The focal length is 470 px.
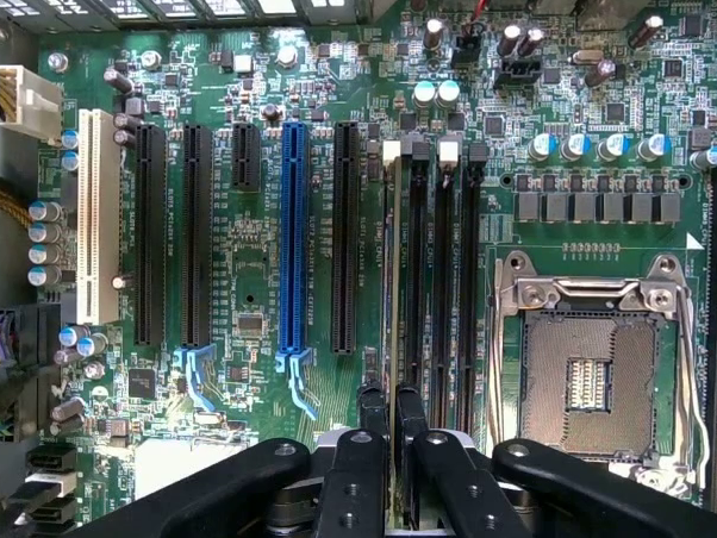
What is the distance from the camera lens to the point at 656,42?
18.1 centimetres

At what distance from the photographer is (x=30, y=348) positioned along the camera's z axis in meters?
0.18

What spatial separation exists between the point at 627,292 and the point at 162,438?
0.20 metres

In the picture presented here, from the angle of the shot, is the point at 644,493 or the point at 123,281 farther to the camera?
the point at 123,281

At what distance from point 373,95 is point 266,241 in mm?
73

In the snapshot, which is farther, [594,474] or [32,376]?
[32,376]

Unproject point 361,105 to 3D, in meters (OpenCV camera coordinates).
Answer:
(0.001, -0.066, 0.190)

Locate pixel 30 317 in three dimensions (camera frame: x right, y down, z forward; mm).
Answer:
(-132, 19, 185)

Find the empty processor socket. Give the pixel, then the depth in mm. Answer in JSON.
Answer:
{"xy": [584, 377], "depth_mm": 183}

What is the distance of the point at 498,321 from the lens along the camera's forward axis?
185 millimetres

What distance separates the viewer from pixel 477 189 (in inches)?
7.18

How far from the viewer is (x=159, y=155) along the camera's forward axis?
0.625ft

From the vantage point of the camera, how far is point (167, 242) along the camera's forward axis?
0.20 metres

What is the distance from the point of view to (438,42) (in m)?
0.18

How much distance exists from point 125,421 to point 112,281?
0.203ft

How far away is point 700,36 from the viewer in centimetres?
18.0

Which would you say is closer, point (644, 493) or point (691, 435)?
point (644, 493)

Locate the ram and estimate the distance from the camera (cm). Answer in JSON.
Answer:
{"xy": [390, 276], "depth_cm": 18.7}

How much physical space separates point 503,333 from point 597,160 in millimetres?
77
